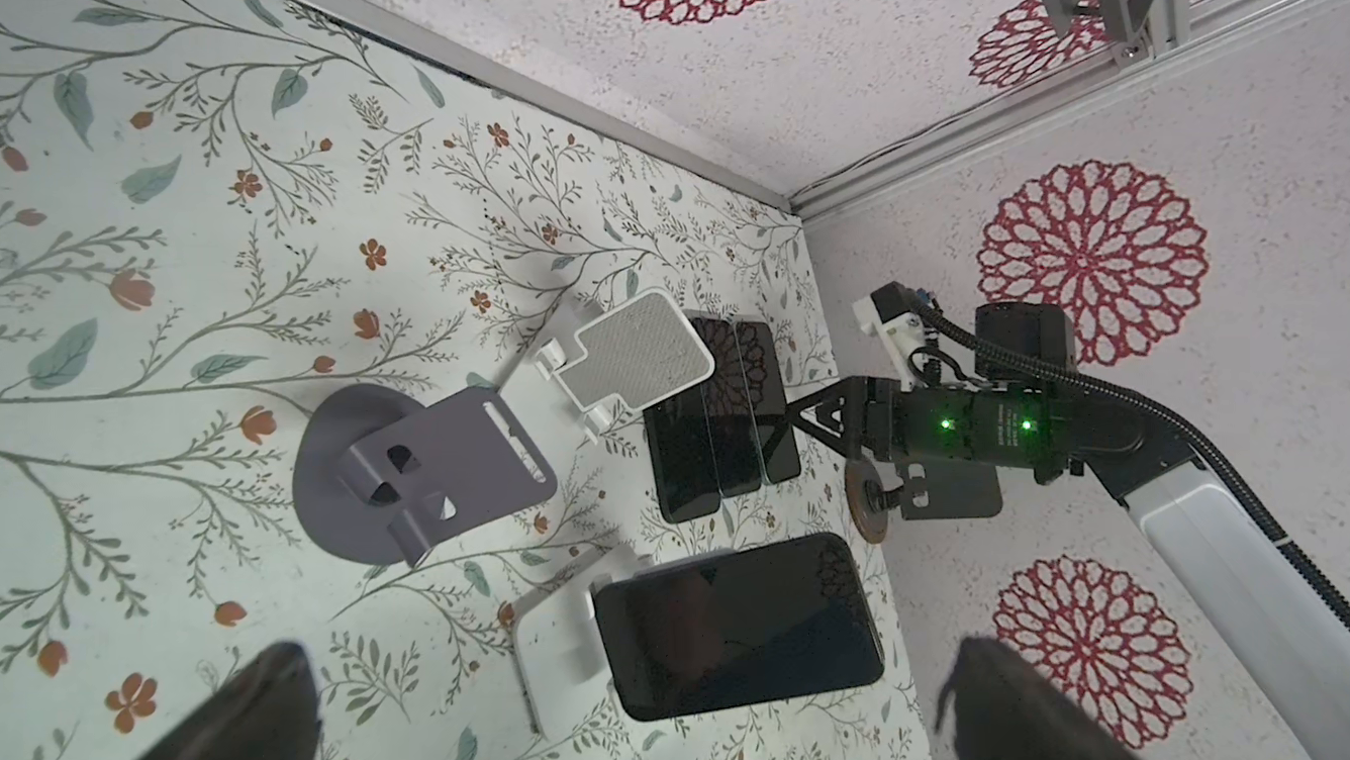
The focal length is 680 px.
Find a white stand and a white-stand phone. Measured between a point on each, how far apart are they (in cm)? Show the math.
White stand: at (560, 646), depth: about 39.1 cm
White-stand phone: at (744, 626), depth: about 35.6 cm
Difference in the image plane: about 10.4 cm
Depth difference = 39.1 - 35.6 = 3.5 cm
Total distance = sqrt(difference in the image plane^2 + depth difference^2) = sqrt(10.4^2 + 3.5^2) = 11.0 cm
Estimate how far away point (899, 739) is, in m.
0.68
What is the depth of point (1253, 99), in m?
0.65
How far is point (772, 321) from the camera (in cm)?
73.1
